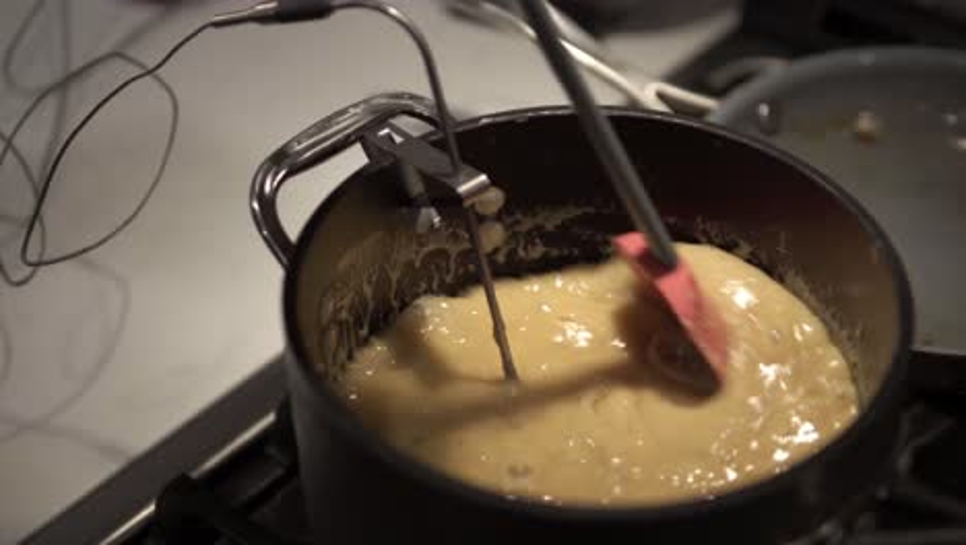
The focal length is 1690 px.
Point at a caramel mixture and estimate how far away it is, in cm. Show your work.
Location: (605, 389)
Edge pixels: (345, 389), (853, 385)
Apparent size = sqrt((853 - 345)**2 + (389 - 385)**2) = 508 px
Real size ~ 18.1 cm
Distance from the camera = focal length * real size / apparent size = 1690 * 18.1 / 508 = 60.2 cm
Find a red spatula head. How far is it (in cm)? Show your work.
Location: (680, 300)
Edge pixels: (626, 234), (727, 364)
Apparent size = sqrt((727 - 626)**2 + (364 - 234)**2) = 165 px
Real size ~ 5.8 cm
Distance from the camera = focal length * real size / apparent size = 1690 * 5.8 / 165 = 59.4 cm
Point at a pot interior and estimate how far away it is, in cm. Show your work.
Location: (578, 228)
Edge pixels: (300, 240), (876, 234)
Apparent size = sqrt((876 - 300)**2 + (240 - 234)**2) = 576 px
Real size ~ 20.8 cm
Distance from the camera = focal length * real size / apparent size = 1690 * 20.8 / 576 = 61.0 cm
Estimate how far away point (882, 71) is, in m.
0.792
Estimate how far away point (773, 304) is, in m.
0.636
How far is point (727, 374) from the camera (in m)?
0.606
